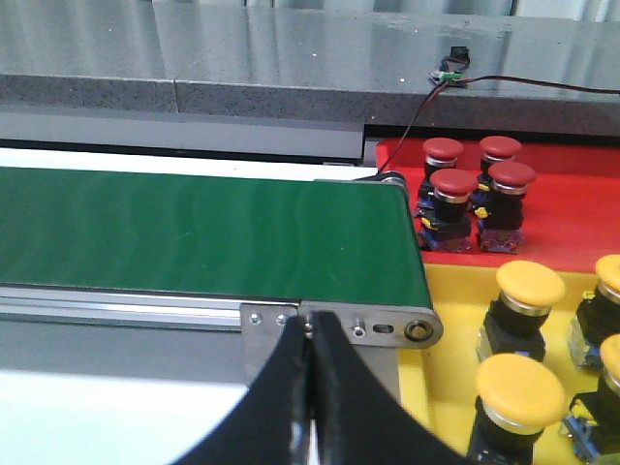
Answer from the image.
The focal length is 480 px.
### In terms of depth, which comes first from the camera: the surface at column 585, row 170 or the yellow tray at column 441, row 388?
yellow tray at column 441, row 388

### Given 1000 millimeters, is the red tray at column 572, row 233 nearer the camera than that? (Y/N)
Y

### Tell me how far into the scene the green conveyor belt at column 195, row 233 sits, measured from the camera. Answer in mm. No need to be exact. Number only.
326

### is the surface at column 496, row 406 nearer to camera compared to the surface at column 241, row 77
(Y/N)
Y

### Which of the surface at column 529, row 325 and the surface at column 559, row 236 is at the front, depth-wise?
surface at column 529, row 325

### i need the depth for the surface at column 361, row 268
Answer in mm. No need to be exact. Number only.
297

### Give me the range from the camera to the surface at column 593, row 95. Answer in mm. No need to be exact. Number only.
527

